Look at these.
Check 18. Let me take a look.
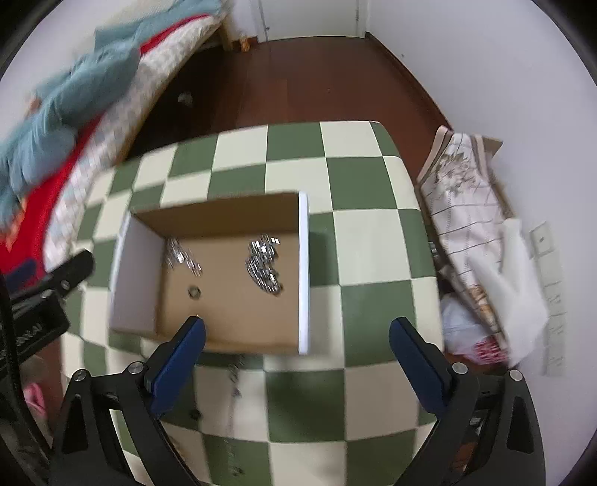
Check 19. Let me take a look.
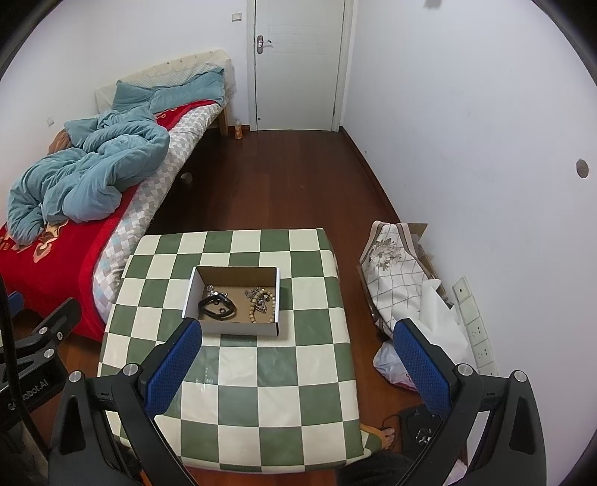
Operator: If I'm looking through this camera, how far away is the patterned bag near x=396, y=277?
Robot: Roughly 80.3 cm.
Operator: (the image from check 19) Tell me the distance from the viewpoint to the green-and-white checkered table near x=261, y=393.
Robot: Roughly 36.4 cm.
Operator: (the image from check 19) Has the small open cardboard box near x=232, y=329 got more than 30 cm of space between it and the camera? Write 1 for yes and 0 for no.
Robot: 1
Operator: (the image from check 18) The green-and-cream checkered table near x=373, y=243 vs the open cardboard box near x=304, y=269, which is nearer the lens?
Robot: The open cardboard box is closer.
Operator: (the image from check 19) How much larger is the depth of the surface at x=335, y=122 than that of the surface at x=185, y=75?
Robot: Looks like 67.6 cm.
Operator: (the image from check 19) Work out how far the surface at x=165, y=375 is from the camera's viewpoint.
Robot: About 6.9 cm.
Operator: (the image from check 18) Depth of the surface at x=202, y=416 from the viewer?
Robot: Roughly 18.3 cm from the viewpoint.
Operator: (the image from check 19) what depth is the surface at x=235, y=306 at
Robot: It's 47.2 cm away.
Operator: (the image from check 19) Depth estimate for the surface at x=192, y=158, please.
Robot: 176.3 cm.
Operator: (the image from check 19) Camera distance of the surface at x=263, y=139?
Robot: Looks like 201.0 cm.
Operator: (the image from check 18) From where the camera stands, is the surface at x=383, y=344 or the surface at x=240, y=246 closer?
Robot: The nearer one is the surface at x=383, y=344.
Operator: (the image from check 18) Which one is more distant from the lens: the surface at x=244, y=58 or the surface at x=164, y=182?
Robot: The surface at x=244, y=58 is the farther one.
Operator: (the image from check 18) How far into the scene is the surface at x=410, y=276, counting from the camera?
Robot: Estimated at 21.6 cm.
